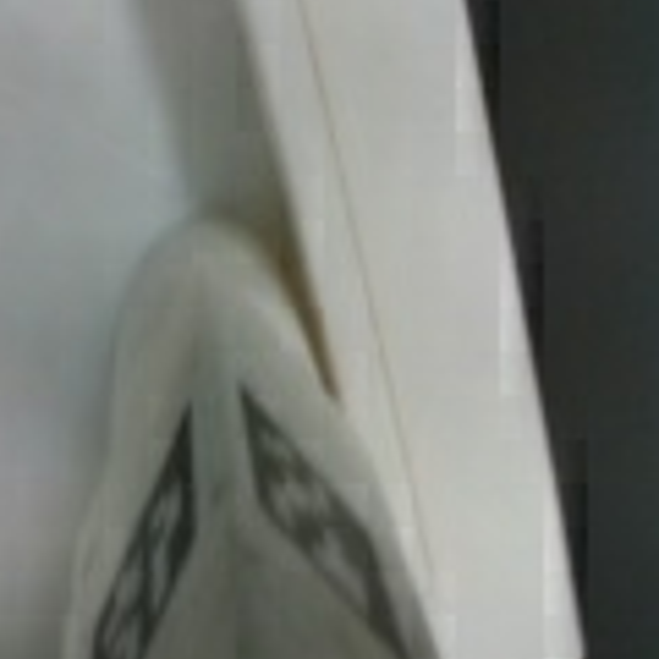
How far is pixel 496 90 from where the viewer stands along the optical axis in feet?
0.52

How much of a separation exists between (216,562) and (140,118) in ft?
0.26

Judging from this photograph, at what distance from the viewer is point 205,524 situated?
78 mm

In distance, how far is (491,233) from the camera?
13.2cm

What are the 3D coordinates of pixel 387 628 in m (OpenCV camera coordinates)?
(0.006, 0.017, 0.089)

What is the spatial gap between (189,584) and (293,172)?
2.13 inches

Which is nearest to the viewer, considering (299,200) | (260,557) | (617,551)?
(260,557)

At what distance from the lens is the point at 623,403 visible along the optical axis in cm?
17.4

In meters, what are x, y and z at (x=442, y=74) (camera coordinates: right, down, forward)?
(0.016, -0.020, 0.126)

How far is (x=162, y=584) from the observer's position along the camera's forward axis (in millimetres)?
82

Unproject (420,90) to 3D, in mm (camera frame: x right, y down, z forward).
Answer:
(13, -19, 126)

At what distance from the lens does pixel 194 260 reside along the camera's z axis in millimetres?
135

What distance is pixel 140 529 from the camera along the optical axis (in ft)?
0.29

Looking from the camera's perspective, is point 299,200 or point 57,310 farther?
point 57,310

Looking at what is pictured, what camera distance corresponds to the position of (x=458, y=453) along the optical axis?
0.14m

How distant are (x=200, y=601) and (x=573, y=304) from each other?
0.368 ft

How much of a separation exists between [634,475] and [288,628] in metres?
0.13

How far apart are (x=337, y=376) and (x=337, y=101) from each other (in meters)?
0.02

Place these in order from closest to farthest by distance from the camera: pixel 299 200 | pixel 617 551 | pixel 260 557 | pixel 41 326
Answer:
pixel 260 557, pixel 299 200, pixel 41 326, pixel 617 551

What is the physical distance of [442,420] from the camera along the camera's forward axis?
13.6 cm

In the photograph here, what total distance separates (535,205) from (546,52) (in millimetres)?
15

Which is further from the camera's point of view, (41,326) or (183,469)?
(41,326)

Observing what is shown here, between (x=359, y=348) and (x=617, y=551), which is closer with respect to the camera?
(x=359, y=348)
